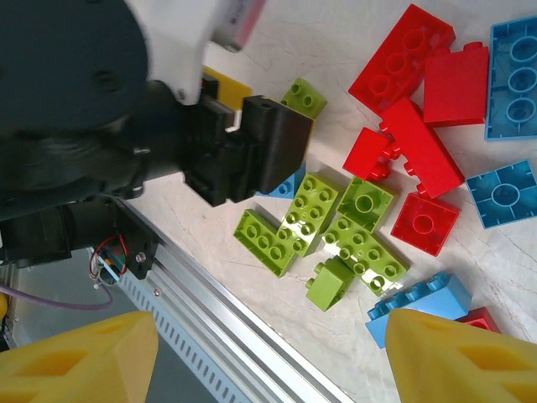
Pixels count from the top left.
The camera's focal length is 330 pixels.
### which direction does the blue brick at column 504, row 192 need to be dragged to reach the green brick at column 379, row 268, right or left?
left

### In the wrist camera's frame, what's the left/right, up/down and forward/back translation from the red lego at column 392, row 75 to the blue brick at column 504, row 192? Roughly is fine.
53mm right, 79mm down and 31mm back

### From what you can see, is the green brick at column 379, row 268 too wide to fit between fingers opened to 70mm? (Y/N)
N

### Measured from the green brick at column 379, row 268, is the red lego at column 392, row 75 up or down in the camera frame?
up

